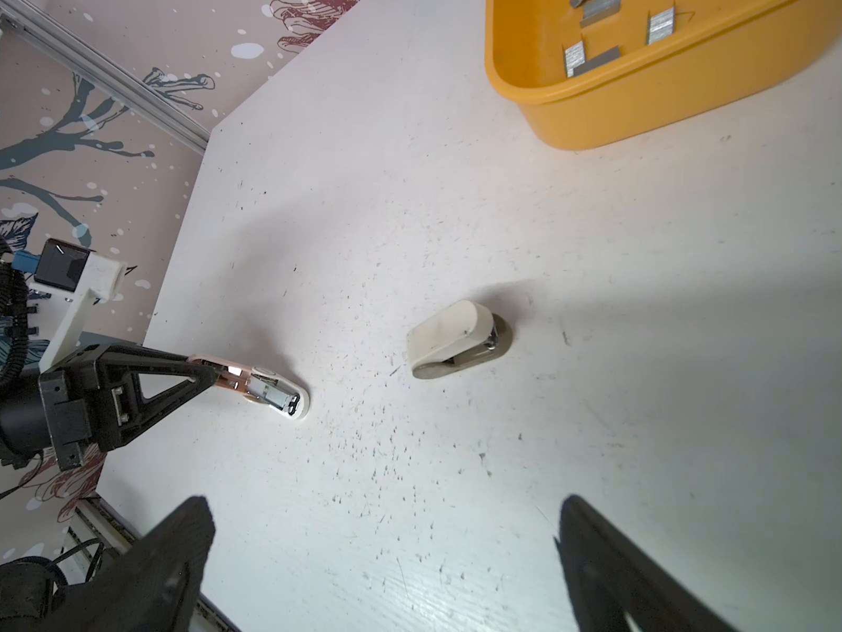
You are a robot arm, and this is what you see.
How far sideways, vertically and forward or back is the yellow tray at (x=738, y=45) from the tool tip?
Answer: 152 mm to the right / 114 mm up / 117 mm forward
